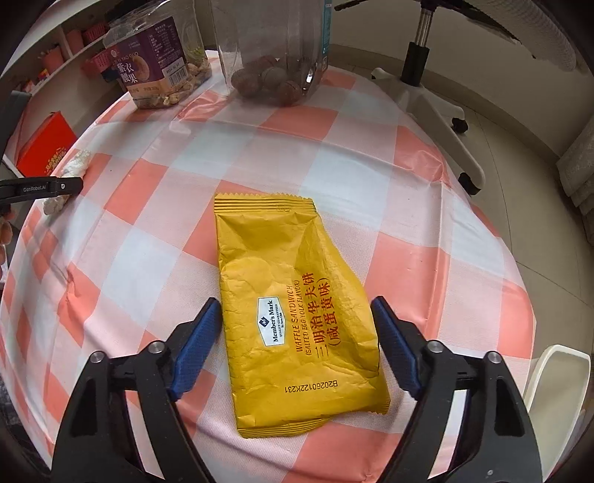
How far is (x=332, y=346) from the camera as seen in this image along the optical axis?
99 mm

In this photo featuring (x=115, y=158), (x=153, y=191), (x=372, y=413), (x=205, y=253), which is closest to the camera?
(x=372, y=413)

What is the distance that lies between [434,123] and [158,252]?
0.587 metres

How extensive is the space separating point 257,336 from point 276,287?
27 millimetres

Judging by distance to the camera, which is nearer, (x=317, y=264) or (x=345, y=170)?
(x=317, y=264)

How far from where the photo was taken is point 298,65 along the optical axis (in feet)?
0.537

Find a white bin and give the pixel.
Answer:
[553, 386]

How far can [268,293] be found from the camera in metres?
0.110

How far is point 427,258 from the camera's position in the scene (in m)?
0.123

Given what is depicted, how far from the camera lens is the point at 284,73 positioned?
0.172 m

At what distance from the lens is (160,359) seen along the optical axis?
6.3 centimetres

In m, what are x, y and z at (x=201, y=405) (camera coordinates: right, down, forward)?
(-0.053, 0.089, 0.094)

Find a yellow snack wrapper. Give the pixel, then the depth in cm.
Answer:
(293,308), 11.0 cm

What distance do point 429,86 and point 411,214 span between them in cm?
103.1

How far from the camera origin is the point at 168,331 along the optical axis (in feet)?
0.365

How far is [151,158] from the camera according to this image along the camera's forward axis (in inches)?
6.58

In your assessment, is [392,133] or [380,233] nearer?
[380,233]

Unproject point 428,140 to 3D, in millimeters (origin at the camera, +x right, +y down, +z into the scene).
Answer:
(124, -96, 174)

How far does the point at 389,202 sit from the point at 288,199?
0.067m
